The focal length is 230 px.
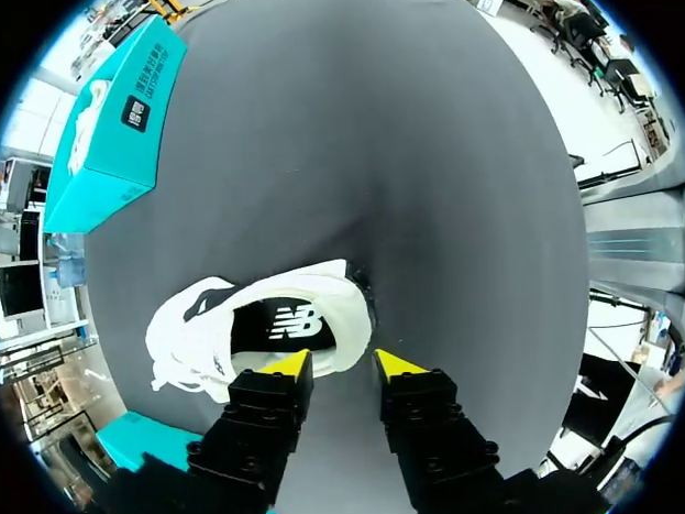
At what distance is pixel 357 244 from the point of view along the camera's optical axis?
23.8cm

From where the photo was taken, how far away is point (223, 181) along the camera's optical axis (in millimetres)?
247

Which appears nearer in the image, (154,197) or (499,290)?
(499,290)

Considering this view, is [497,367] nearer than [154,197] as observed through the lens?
Yes

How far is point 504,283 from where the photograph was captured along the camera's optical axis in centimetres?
22.8

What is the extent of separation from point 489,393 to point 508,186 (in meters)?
0.274

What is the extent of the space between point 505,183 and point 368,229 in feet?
0.611

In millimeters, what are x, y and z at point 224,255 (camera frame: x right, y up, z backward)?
(-137, 2, -247)

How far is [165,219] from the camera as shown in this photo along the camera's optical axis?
25.3cm

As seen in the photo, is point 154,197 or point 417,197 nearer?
point 417,197

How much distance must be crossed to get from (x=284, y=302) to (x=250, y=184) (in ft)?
0.466

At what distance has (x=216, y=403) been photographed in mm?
253

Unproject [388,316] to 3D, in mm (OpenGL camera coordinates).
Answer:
(49, -63, -237)

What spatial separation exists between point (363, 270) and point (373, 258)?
0.016m

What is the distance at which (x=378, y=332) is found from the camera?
238 millimetres

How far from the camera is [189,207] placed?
0.250m

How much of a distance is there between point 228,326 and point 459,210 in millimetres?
250

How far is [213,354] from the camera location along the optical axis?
0.148 metres

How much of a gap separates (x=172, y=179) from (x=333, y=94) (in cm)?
24.9

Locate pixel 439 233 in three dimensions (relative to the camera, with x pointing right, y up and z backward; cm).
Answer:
(10.3, 2.5, -23.3)

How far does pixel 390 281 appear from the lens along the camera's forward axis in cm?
23.7
